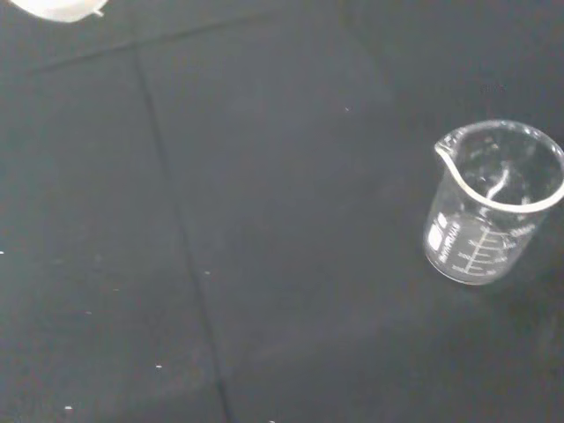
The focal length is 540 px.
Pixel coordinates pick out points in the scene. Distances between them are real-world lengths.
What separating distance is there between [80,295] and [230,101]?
0.212 meters

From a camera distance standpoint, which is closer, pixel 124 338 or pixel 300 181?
pixel 124 338

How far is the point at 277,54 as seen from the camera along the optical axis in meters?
0.519

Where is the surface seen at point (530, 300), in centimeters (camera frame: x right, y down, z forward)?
(16.8, 6.0, 37.0)

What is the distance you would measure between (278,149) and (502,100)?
0.202 meters

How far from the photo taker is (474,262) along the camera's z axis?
1.162 feet

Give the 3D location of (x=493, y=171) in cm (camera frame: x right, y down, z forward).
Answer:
(13.6, -2.7, 35.3)

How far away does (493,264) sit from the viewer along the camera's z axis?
1.166ft

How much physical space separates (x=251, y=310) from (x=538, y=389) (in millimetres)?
188

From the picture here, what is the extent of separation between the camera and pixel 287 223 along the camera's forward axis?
0.411 metres

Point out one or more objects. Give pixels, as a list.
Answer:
- beaker (493, 202)

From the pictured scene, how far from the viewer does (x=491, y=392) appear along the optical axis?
337 mm

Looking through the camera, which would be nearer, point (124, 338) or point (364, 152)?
point (124, 338)

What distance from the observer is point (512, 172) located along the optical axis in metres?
0.346

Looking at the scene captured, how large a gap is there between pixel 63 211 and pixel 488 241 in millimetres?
313

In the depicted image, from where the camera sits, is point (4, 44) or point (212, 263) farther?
point (4, 44)

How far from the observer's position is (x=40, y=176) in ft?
1.461

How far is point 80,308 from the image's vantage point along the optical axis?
1.242ft
